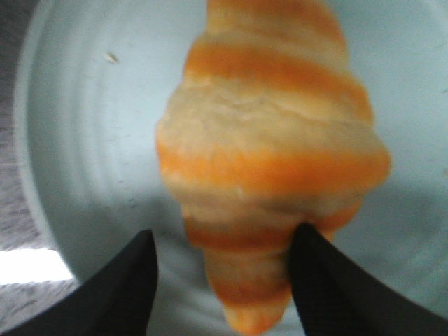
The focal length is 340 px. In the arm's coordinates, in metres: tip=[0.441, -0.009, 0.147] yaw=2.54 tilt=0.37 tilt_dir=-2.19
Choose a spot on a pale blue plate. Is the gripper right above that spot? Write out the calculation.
Pale blue plate: pixel (84, 140)
Where the gripper would land: (228, 253)
Offset right in the image ≈ -0.058 m
Offset up in the image ≈ 0.042 m
Image right, in the arm's axes = (cos(yaw), sin(yaw)) = (cos(2.54), sin(2.54)) = (-0.824, 0.566)
Image up, in the arm's axes = (-sin(yaw), cos(yaw)) = (-0.566, -0.824)
Move = offset right × image right + offset up × image up = -0.058 × (-0.824, 0.566) + 0.042 × (-0.566, -0.824) = (0.024, -0.067) m
New position = tip + move = (0.441, -0.009) + (0.024, -0.067) = (0.465, -0.076) m
Distance to move = √(0.024² + (-0.067)²) = 0.071 m
Lined up (within 0.02 m)? 0.071 ≥ 0.02, so no
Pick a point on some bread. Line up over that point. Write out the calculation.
Bread: pixel (265, 153)
Where the gripper would land: (228, 253)
Offset right in the image ≈ 0.011 m
Offset up in the image ≈ 0.033 m
Image right, in the arm's axes = (cos(yaw), sin(yaw)) = (cos(2.54), sin(2.54)) = (-0.824, 0.566)
Image up, in the arm's axes = (-sin(yaw), cos(yaw)) = (-0.566, -0.824)
Move = offset right × image right + offset up × image up = 0.011 × (-0.824, 0.566) + 0.033 × (-0.566, -0.824) = (-0.028, -0.021) m
New position = tip + move = (0.441, -0.009) + (-0.028, -0.021) = (0.413, -0.030) m
Distance to move = √((-0.028)² + (-0.021)²) = 0.035 m
Lined up before the move (within 0.02 m)? 0.035 ≥ 0.02, so no
